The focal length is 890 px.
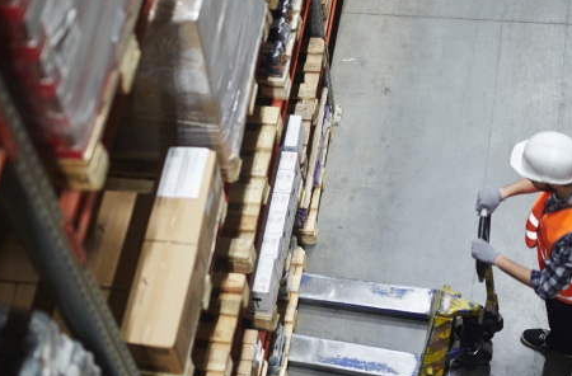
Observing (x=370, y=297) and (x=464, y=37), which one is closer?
(x=370, y=297)

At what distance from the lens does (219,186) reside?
435 centimetres

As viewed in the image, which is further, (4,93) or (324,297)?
(324,297)

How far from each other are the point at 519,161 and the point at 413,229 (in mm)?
1766

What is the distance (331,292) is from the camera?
6.90 metres

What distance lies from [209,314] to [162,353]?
131cm

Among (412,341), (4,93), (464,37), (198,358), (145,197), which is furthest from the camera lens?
(464,37)

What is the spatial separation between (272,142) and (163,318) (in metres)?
2.08

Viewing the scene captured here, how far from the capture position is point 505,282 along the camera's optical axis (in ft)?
23.0

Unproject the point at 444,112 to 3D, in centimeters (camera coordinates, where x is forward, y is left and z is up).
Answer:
(789, -139, 66)

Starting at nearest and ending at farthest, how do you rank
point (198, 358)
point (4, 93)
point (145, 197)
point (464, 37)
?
point (4, 93) → point (145, 197) → point (198, 358) → point (464, 37)

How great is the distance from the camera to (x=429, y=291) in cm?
682

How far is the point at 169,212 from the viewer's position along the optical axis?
403cm

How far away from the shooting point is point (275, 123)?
225 inches

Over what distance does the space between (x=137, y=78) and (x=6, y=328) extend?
1.57 m

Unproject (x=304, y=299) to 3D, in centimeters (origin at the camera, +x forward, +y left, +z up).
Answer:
(694, -14, -87)

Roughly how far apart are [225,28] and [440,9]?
4.89 metres

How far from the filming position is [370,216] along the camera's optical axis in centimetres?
736

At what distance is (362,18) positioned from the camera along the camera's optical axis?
865 cm

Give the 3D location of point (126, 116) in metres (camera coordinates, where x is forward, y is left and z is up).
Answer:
(4.33, 0.78, 0.35)

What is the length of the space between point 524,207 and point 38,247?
527cm

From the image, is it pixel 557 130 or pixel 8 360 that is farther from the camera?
pixel 557 130

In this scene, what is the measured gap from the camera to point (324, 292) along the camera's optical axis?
22.7 ft
